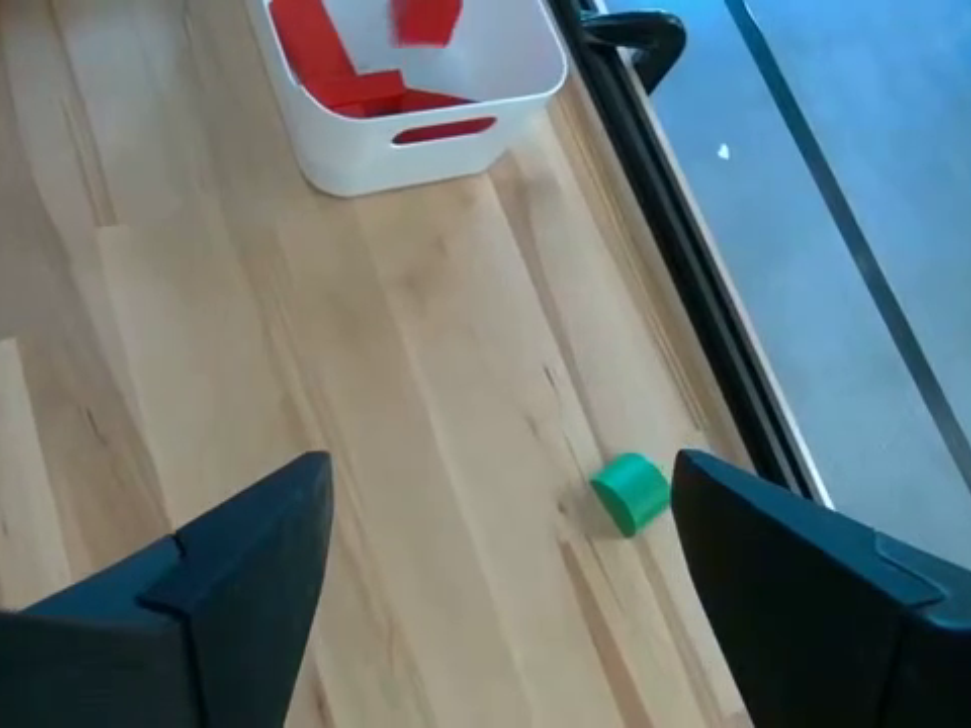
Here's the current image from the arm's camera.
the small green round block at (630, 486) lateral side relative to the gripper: right
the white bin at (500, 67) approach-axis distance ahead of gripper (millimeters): 333
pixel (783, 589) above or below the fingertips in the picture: below
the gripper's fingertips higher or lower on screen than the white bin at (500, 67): lower
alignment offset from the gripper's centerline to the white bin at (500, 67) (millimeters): 20 to the right; 84 up
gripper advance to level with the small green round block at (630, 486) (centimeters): 21.2
